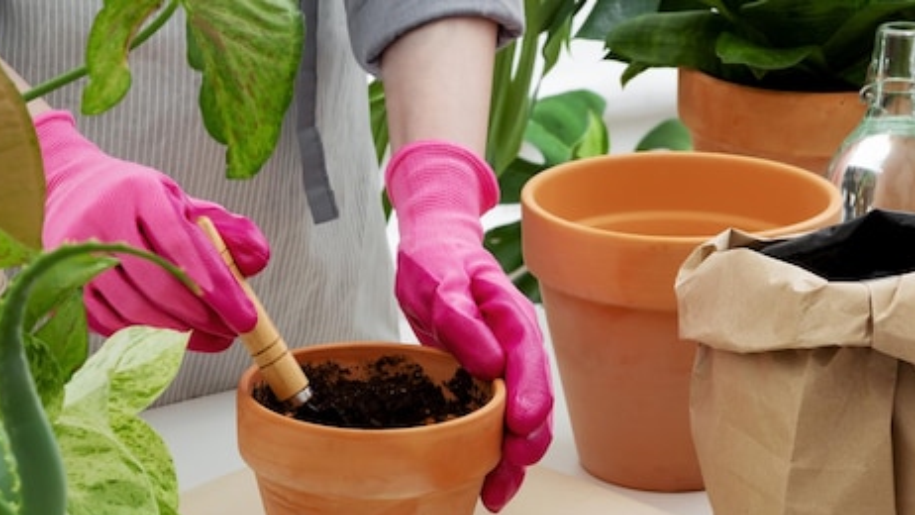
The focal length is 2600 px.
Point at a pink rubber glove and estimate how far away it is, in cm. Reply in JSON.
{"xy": [468, 296], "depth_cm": 157.2}
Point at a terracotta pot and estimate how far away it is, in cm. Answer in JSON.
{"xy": [630, 288], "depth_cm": 155.1}
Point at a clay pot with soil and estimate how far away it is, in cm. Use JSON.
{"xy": [371, 480], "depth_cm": 139.4}
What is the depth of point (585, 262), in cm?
156.2
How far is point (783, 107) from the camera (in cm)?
194.7
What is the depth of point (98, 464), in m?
1.138
